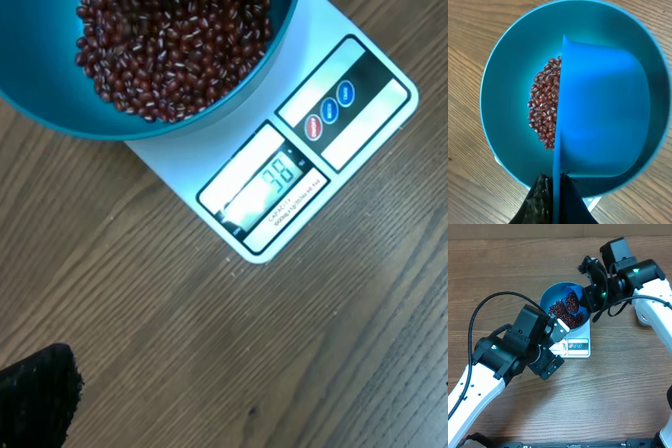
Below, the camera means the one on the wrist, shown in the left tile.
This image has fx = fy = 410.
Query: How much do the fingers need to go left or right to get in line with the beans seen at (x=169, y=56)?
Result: My estimate is 5.9 cm left.
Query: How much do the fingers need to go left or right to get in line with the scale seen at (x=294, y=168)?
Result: My estimate is 1.1 cm right.
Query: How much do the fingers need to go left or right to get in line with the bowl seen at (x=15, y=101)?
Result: My estimate is 11.8 cm left.
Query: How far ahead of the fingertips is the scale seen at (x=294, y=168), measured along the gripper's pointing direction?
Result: Looks like 17.3 cm.
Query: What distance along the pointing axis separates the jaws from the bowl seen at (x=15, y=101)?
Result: Around 11.6 cm forward.
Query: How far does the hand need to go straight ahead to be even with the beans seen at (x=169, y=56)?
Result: Estimated 17.3 cm.
